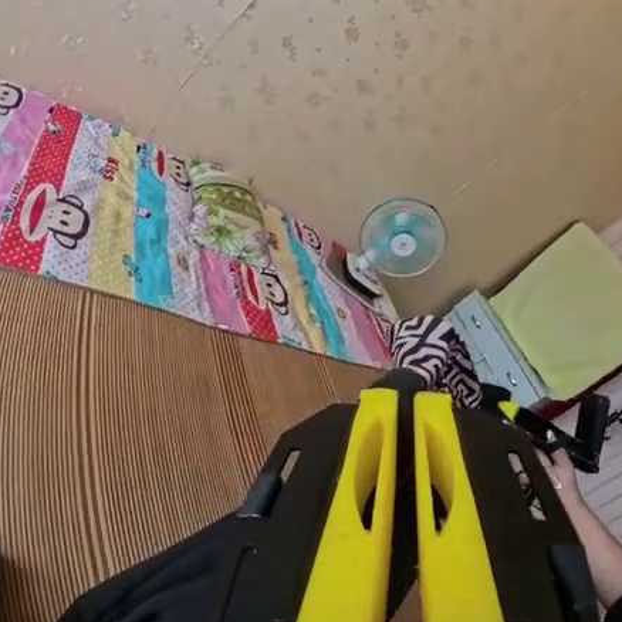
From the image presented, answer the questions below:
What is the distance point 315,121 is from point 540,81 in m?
1.039

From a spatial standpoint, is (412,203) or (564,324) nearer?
(412,203)

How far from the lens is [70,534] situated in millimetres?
466

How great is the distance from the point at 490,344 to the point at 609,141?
1.488 meters

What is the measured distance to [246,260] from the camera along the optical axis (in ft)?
4.321

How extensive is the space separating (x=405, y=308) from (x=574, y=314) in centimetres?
109.6

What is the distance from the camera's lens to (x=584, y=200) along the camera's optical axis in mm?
2197

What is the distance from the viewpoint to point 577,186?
82.32 inches

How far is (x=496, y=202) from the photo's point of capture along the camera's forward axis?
205.1 centimetres

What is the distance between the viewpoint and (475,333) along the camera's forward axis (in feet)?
7.993

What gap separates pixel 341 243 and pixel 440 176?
1.911ft

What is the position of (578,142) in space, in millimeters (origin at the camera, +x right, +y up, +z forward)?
(1387, 1020, 1816)

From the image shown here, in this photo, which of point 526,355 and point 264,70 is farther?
point 526,355

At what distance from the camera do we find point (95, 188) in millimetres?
1019

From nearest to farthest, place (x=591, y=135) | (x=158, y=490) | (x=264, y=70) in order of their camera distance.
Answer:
(x=158, y=490)
(x=264, y=70)
(x=591, y=135)

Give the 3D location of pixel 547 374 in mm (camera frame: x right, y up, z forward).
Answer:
(1458, -353, 2165)

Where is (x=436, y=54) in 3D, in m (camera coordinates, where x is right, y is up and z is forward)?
(0.412, 1.017, 1.364)

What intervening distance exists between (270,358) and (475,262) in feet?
5.928

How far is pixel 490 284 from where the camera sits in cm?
263.9

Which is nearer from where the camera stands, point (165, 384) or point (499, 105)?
point (165, 384)

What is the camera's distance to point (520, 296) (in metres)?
2.454

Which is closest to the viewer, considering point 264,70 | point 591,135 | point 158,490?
point 158,490

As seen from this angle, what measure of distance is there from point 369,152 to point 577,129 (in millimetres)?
1181
